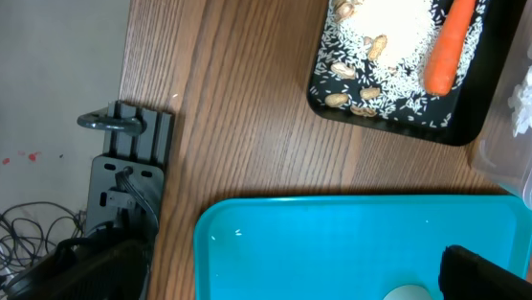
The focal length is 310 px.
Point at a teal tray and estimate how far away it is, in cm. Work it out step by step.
Location: (304, 257)
Edges: (195, 257), (529, 257)
Size in the image = 529 - 195 = 334 px
Physical size ~ 41.4 cm
Distance = focal length * physical size / size in the image = 310 * 41.4 / 334 = 38.4 cm
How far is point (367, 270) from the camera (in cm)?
38.9
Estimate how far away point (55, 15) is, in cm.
100.1
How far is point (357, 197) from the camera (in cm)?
36.2
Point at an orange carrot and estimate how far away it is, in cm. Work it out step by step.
Location: (440, 71)
Edges: (442, 30), (465, 37)
Size in the image = sqrt((465 - 442)**2 + (37 - 30)**2) = 24 px
Physical size ~ 2.4 cm
Distance = focal length * physical size / size in the image = 310 * 2.4 / 24 = 31.0 cm
